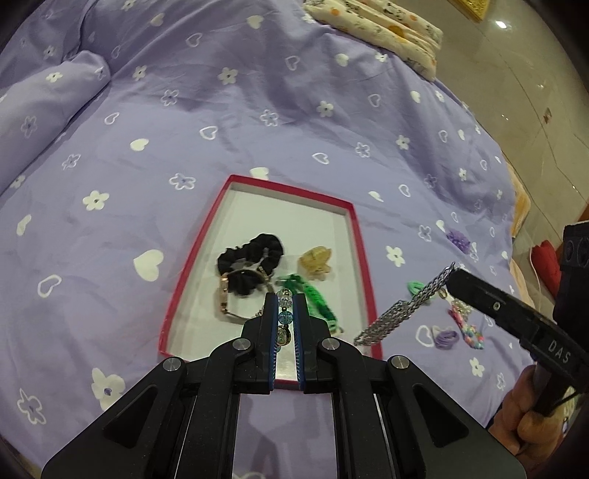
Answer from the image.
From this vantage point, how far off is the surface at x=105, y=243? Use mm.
approx. 214 millimetres
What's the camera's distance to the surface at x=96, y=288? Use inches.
approx. 6.9 inches
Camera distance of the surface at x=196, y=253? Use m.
approx. 0.245 metres
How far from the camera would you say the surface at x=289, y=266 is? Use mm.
approx. 287 millimetres
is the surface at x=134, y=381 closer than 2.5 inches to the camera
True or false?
false
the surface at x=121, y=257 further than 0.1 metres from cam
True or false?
true
